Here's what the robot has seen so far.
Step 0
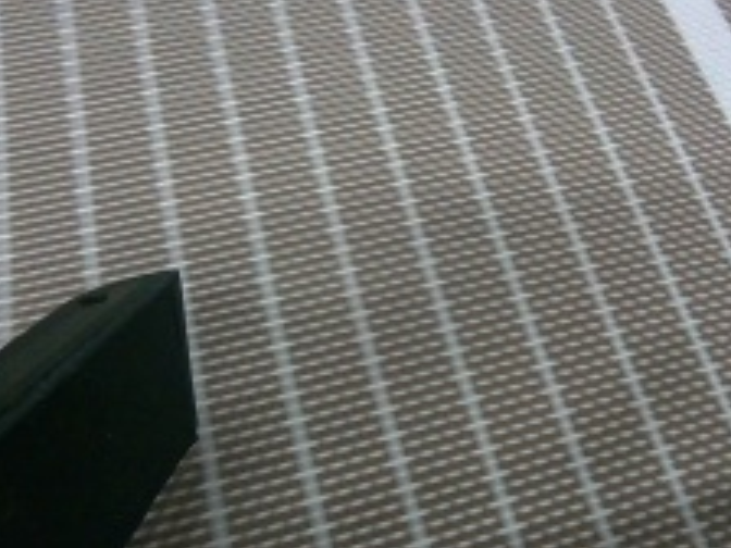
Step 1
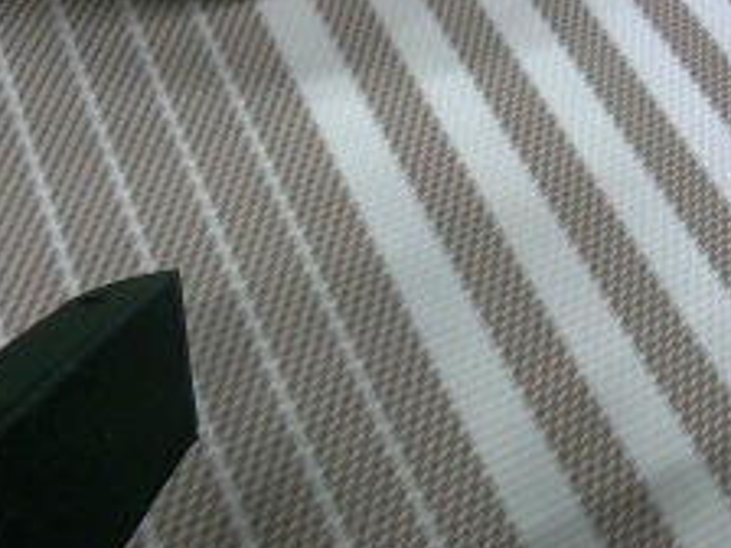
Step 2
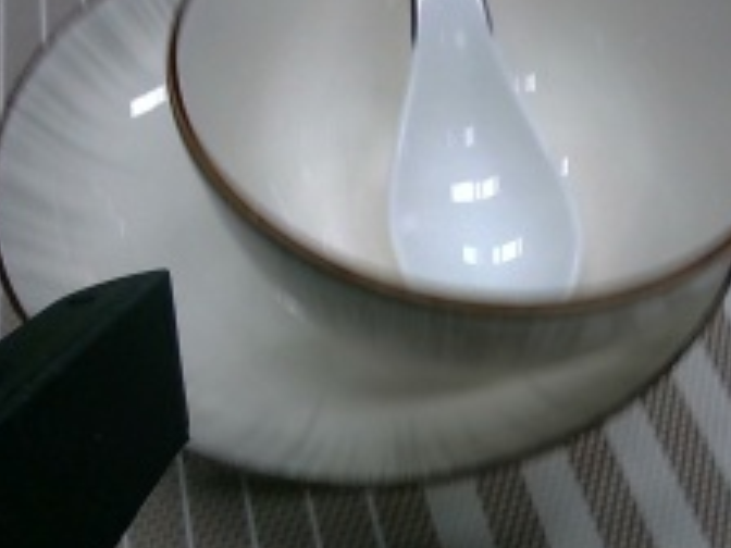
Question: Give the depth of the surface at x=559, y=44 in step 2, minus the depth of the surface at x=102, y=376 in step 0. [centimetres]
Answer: 9.2 cm

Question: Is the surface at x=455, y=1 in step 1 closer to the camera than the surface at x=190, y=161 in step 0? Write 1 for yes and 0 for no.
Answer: 0

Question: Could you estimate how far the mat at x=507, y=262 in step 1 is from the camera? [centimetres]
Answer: 12.9 cm

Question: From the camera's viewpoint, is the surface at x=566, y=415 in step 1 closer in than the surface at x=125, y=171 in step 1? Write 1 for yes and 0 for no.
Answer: 1

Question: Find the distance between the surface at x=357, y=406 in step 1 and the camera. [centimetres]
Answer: 11.9 cm

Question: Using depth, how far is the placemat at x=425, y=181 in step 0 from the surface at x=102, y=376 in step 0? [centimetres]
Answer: 6.8 cm

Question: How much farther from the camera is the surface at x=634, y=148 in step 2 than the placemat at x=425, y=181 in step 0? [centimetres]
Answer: 3.2 cm

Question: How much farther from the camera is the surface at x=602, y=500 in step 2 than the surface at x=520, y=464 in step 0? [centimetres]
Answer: 5.2 cm

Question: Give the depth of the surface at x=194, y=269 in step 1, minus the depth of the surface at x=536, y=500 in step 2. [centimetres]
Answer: -2.5 cm

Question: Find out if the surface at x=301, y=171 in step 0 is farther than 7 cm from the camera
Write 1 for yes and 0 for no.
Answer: 1

